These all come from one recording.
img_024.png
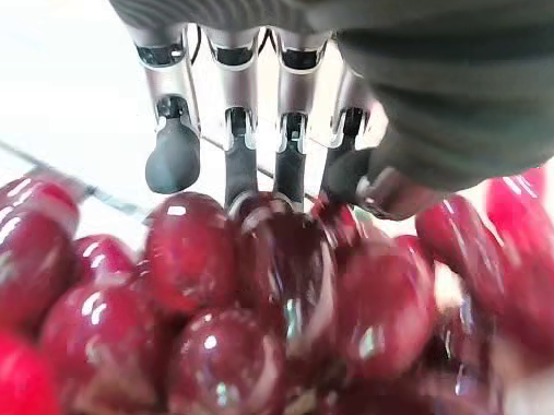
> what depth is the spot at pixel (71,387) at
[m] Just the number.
0.067
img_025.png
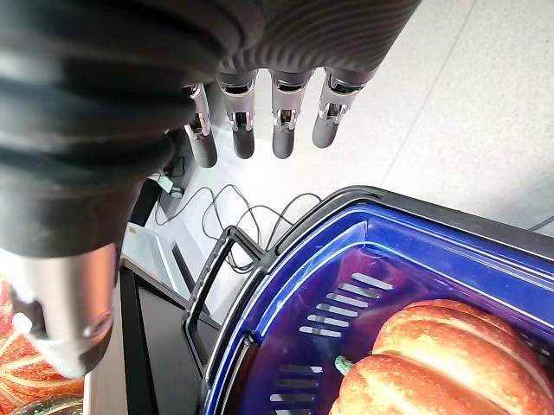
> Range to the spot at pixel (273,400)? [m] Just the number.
0.262
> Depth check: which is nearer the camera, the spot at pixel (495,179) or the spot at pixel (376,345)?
spot at pixel (376,345)
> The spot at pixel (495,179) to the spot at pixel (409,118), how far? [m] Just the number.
0.230
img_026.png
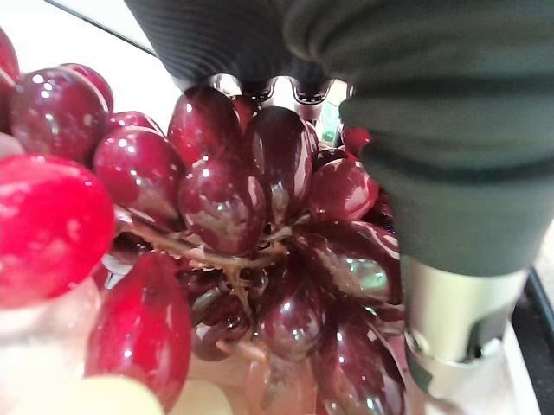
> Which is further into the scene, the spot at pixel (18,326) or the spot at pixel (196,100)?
spot at pixel (196,100)
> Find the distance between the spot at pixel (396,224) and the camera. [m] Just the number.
0.061
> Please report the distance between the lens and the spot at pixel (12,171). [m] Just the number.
0.057
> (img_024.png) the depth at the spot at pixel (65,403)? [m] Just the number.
0.066
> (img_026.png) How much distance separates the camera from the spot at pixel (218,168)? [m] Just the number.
0.071
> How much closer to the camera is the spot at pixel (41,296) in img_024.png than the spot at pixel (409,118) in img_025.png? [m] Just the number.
0.547
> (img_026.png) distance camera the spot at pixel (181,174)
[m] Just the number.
0.080
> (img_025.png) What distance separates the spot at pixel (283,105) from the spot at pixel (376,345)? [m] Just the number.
0.212
